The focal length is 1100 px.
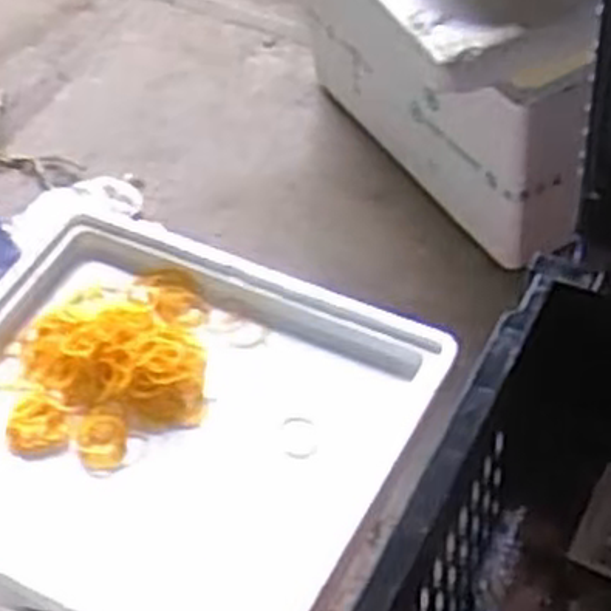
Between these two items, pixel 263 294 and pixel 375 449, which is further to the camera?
pixel 263 294

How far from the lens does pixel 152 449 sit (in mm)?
1070

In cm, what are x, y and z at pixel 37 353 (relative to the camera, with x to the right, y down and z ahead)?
(-28.1, 5.1, 116.5)

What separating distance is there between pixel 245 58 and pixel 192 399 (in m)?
1.095

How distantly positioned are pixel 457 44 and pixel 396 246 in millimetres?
390

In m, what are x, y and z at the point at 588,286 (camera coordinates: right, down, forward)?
(0.138, -0.009, 0.531)

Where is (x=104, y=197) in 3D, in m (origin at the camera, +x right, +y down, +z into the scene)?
(-0.320, -0.172, 1.773)

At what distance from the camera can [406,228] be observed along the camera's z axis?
166.3cm

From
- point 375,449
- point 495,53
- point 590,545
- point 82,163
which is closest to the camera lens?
point 590,545

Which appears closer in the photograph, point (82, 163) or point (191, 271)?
point (191, 271)

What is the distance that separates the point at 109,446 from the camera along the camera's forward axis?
1076 mm

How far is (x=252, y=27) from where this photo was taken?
207.9 cm

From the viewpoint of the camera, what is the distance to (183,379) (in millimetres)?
1097

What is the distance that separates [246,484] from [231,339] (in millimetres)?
164

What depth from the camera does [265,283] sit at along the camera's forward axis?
3.815 ft

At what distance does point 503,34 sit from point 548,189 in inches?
8.74

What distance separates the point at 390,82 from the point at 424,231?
8.94 inches

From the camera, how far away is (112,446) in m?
1.076

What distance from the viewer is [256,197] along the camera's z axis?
1766 millimetres

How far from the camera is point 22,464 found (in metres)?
1.076

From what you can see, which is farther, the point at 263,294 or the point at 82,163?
the point at 82,163

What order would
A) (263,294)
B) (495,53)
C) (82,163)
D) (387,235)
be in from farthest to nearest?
1. (82,163)
2. (387,235)
3. (495,53)
4. (263,294)

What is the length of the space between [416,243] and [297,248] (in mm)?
191
